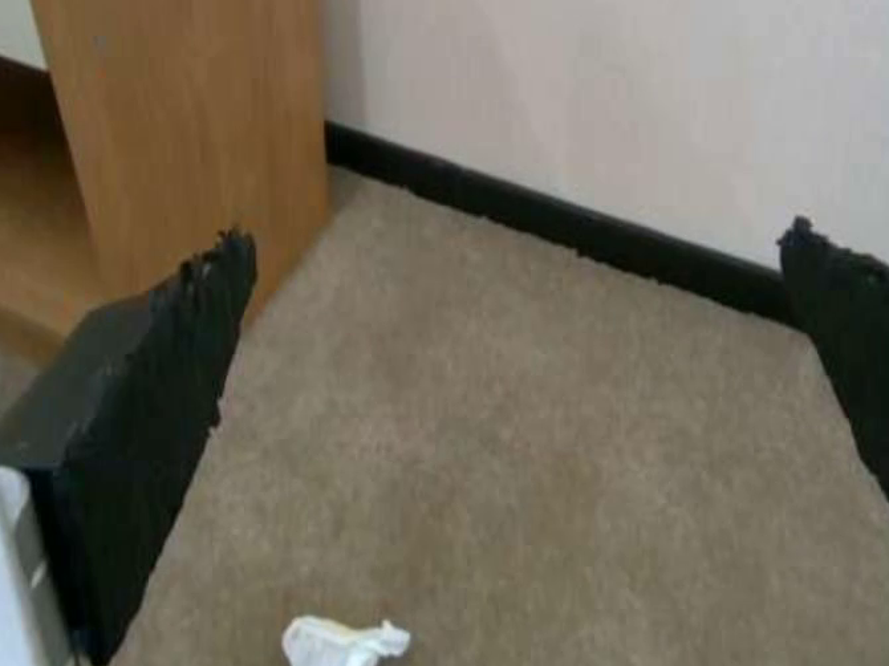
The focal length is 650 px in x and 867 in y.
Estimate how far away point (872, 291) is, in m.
0.099
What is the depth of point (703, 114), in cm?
66.7
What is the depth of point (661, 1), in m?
0.636
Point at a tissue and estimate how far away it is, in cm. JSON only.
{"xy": [348, 645], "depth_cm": 47.0}
